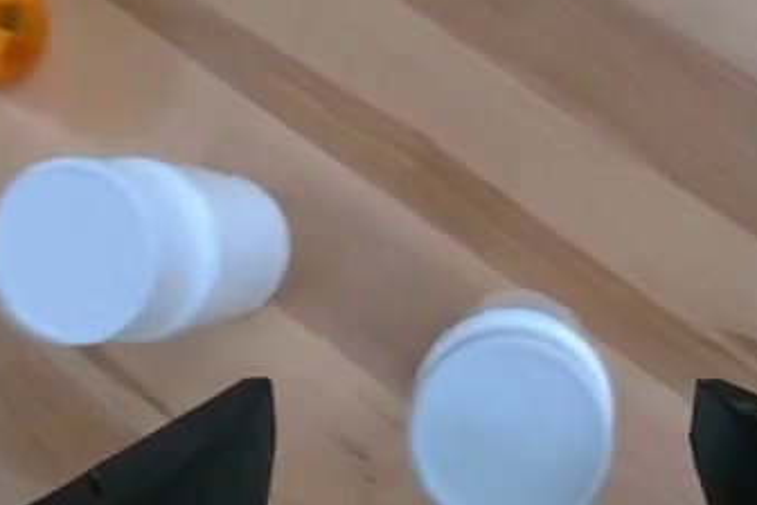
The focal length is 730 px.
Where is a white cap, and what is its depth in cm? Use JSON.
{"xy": [514, 384], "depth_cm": 12.5}
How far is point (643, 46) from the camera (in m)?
0.184
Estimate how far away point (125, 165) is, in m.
0.143
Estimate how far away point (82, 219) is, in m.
0.135
